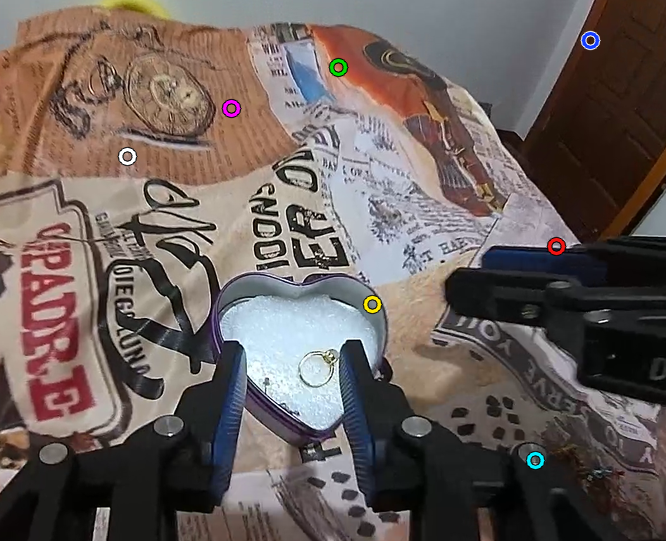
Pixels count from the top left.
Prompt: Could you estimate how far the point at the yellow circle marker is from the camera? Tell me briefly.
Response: Somewhere near 23.7 centimetres.

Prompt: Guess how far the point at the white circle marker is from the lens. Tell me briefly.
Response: Its depth is about 35.2 centimetres.

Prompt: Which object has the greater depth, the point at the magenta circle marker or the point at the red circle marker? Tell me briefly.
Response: The point at the magenta circle marker, I'd say.

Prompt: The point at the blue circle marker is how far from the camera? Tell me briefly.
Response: Roughly 140.5 centimetres.

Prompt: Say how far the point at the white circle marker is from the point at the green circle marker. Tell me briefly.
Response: Roughly 40.7 centimetres.

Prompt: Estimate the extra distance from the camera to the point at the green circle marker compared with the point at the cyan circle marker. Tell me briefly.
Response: About 53.3 centimetres.

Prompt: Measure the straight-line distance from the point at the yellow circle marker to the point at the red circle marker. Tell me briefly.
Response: 25.6 centimetres or so.

